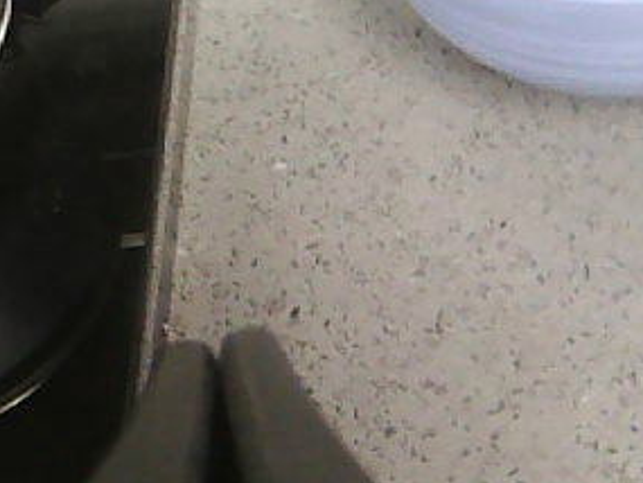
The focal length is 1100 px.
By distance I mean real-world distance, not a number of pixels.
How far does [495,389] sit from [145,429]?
0.19 meters

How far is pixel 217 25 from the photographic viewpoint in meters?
0.37

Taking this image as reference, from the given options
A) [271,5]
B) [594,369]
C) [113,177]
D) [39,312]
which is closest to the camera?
[594,369]

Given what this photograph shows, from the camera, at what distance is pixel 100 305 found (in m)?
0.31

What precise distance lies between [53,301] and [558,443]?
139 mm

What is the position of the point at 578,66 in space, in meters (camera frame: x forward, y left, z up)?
(0.269, -0.062, 0.042)

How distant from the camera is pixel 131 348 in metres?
0.30

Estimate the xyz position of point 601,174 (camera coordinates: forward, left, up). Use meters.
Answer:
(0.307, -0.075, 0.018)

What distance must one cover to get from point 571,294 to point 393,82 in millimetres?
89

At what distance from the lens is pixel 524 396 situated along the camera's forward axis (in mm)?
276

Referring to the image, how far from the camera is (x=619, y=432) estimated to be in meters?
0.27

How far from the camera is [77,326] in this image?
0.994 feet

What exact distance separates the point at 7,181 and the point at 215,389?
253 millimetres

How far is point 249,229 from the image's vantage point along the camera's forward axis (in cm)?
31.7

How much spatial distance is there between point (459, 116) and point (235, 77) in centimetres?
7.4

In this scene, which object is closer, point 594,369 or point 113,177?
point 594,369

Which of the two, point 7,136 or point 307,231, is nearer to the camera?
point 307,231

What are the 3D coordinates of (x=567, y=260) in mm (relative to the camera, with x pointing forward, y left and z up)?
(294, -63, -4)

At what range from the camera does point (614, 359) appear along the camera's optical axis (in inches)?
10.92

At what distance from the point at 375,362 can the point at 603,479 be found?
59mm

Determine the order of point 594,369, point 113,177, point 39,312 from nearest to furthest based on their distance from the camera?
point 594,369
point 39,312
point 113,177

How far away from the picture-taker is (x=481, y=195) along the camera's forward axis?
1.016ft
